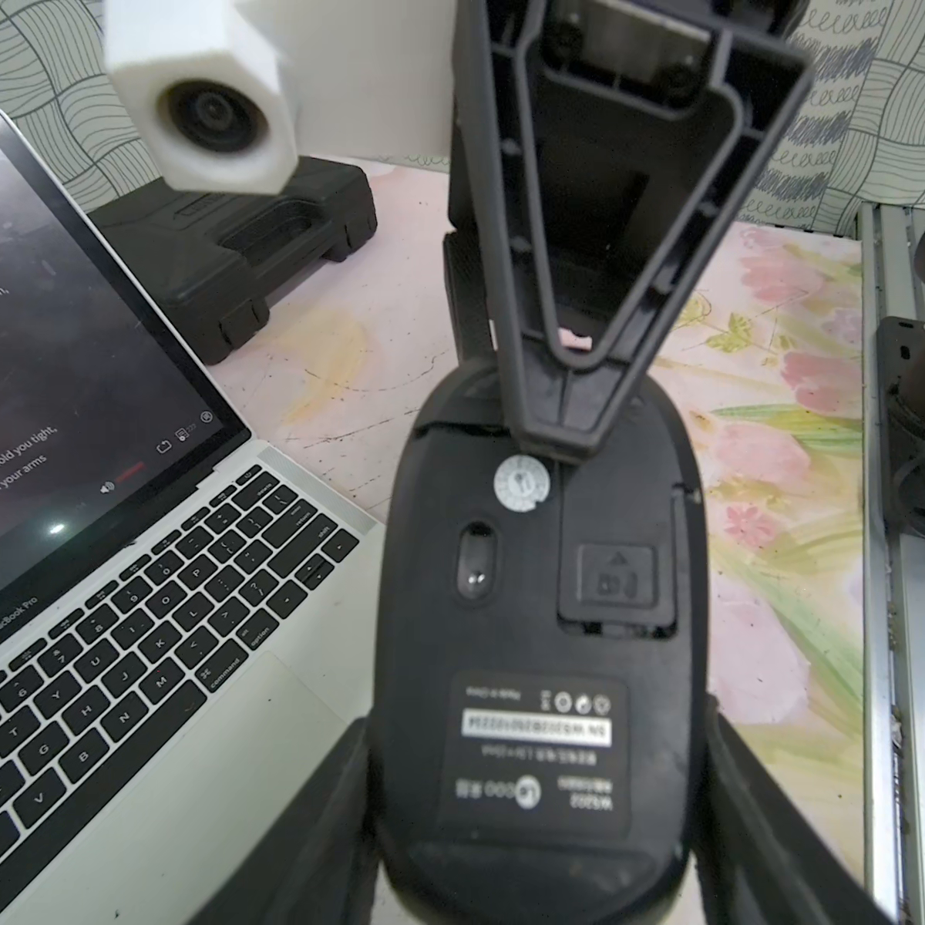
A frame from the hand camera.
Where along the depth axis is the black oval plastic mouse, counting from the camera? 3.5 in from the camera.
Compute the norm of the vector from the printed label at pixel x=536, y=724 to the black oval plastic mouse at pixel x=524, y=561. Just about 0.9 in.
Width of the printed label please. Around 1.1 in, I'd say.
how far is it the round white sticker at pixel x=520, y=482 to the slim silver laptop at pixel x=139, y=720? About 10.5 in, straight-line.
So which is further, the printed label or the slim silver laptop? The slim silver laptop is further away.
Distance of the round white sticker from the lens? I'd say 3.7 in.
